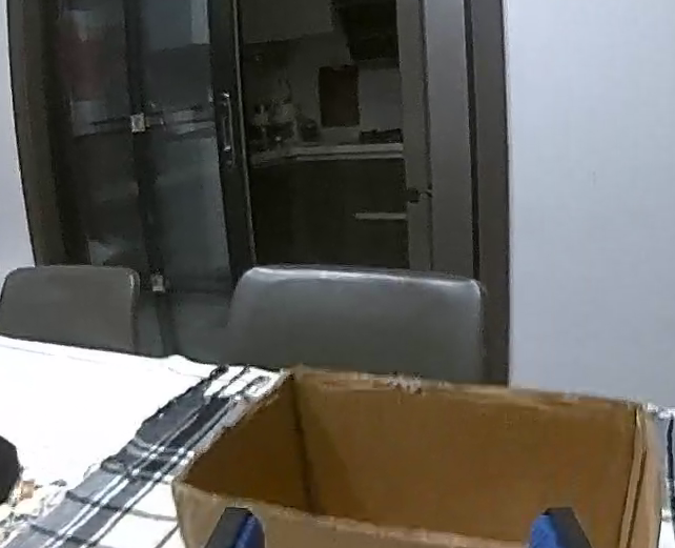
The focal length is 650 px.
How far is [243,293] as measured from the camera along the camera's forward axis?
89.4cm

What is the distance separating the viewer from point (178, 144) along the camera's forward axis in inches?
72.71

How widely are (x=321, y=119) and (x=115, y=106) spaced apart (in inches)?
86.04

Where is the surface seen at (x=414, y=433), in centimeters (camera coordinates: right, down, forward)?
(4.8, 10.1, 40.0)

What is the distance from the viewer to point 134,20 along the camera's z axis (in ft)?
5.887

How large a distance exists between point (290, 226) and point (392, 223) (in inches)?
24.99

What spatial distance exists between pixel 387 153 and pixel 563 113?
2.273 metres

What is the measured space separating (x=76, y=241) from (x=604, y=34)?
1.742 meters

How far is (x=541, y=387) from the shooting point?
146.4cm

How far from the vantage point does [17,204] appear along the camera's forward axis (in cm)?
203.8

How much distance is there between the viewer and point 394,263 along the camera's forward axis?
363.8 cm

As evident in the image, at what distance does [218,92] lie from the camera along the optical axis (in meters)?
1.715

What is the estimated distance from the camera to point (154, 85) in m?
1.827

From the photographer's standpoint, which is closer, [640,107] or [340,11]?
[640,107]

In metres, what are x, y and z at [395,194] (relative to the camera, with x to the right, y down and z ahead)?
(0.317, -0.443, 3.561)

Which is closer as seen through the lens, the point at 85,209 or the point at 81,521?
the point at 81,521

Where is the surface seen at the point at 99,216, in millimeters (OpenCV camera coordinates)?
(-791, -204, 2053)

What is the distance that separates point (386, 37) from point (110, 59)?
6.868 ft

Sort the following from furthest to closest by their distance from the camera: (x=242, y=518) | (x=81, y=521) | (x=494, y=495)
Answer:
(x=81, y=521)
(x=494, y=495)
(x=242, y=518)

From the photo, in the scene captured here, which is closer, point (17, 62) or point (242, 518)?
point (242, 518)

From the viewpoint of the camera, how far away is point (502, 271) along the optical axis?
4.723 feet

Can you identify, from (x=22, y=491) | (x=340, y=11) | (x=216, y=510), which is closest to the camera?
(x=216, y=510)

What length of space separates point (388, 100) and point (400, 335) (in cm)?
318.5
